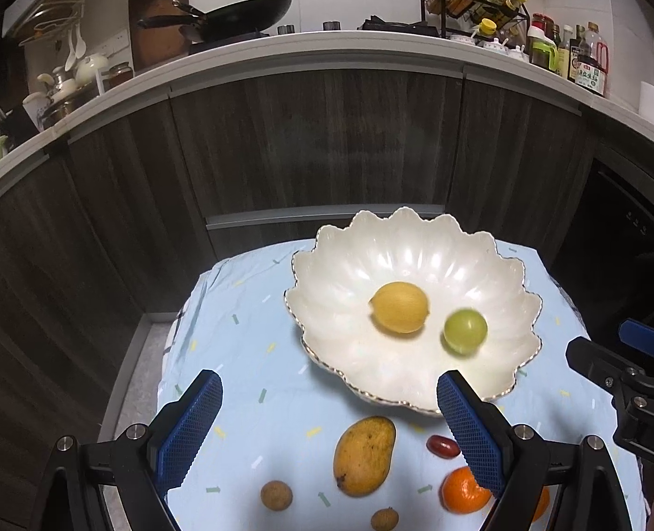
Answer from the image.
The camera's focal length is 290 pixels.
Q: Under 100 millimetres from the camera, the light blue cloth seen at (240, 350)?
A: No
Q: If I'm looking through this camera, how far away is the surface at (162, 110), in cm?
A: 47.1 centimetres
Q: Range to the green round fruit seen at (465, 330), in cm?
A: 26.4 centimetres
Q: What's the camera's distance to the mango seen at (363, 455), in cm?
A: 19.1 centimetres
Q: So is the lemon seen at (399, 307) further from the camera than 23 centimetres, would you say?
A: Yes
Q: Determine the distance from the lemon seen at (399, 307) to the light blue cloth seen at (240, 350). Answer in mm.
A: 185 millimetres
